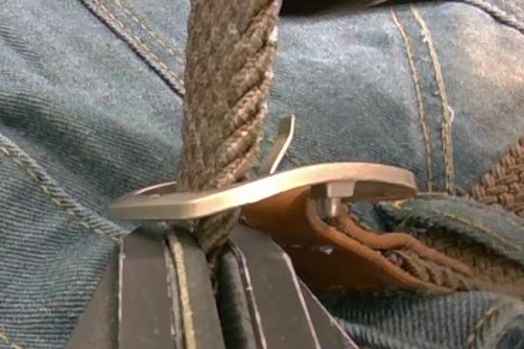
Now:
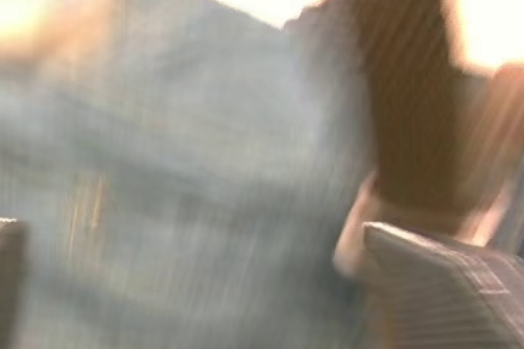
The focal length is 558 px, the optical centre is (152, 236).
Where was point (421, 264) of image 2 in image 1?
on the gripper
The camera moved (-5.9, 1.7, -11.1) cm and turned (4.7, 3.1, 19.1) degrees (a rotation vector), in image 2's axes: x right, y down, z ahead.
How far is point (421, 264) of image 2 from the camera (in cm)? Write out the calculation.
Same point in image 1: it moves with the camera, so can't triangulate
Estimated depth: about 7.1 cm
